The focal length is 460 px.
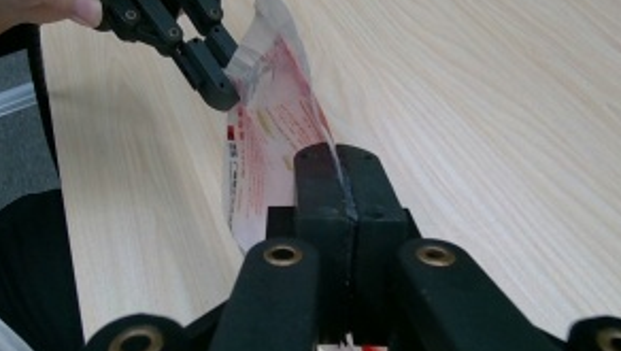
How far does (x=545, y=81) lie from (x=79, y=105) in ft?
1.35

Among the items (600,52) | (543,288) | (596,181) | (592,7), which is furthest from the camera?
(592,7)

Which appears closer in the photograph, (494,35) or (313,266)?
(313,266)

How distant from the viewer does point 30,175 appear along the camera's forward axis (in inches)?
44.43

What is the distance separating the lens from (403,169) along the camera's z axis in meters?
0.35

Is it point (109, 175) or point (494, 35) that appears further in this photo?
point (494, 35)

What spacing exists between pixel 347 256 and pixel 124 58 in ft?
1.42

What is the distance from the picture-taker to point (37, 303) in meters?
0.39

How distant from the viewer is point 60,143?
15.55 inches

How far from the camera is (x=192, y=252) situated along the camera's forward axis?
13.02 inches

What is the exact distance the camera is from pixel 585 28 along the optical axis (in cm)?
42.1

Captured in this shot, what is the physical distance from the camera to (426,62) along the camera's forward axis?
41.2 centimetres

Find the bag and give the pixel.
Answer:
[273,139]

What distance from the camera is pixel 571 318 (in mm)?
290

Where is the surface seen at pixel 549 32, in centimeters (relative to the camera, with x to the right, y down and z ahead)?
(21.7, -13.0, 42.1)

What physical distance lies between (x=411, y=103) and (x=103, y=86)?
28.6 cm

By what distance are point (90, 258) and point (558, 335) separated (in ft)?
1.03

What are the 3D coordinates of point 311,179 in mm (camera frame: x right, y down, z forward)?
(0, 1, 95)
